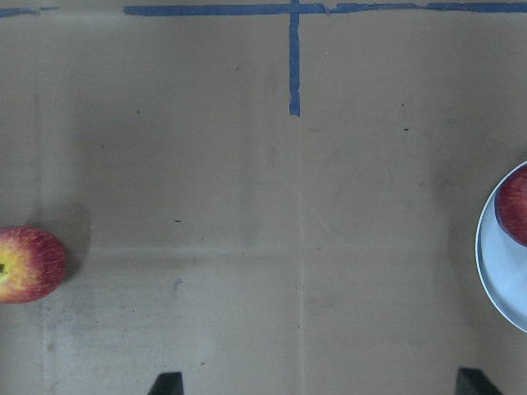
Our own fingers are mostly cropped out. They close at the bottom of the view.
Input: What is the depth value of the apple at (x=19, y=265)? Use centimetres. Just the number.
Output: 38.2
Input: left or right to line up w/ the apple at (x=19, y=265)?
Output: left
